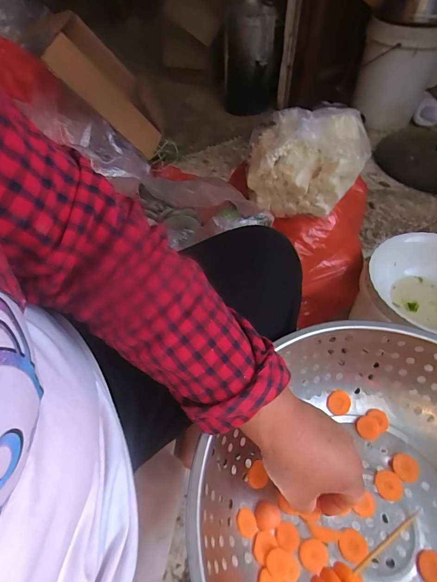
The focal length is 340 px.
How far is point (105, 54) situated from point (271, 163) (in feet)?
2.75

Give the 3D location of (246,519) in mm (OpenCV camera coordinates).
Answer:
(26, 215, 316)

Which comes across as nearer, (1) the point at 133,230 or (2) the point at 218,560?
(1) the point at 133,230

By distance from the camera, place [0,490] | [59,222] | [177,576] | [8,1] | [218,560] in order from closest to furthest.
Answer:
1. [0,490]
2. [59,222]
3. [218,560]
4. [177,576]
5. [8,1]

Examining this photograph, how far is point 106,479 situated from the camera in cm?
25.8

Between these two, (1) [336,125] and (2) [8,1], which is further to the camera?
(2) [8,1]

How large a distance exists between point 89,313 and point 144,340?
0.05 meters

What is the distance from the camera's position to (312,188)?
0.59 meters

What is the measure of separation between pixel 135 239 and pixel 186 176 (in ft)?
3.13

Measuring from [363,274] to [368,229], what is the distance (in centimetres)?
45.3

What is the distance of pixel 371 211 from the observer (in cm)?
106.8

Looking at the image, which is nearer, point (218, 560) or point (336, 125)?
point (218, 560)

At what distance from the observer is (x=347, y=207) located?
67.3cm

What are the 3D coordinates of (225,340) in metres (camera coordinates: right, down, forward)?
(0.005, 0.038, 0.259)

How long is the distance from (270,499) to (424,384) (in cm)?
20.6

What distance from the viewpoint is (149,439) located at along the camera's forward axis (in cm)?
40.4

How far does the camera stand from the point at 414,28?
106.6 cm

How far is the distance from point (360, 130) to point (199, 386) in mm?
566

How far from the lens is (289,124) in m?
0.61

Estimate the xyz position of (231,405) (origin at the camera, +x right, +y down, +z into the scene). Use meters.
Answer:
(0.010, 0.086, 0.252)

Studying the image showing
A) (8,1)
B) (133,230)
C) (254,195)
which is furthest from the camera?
(8,1)

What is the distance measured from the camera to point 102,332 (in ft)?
0.85

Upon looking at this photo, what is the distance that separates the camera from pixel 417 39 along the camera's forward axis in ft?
3.55
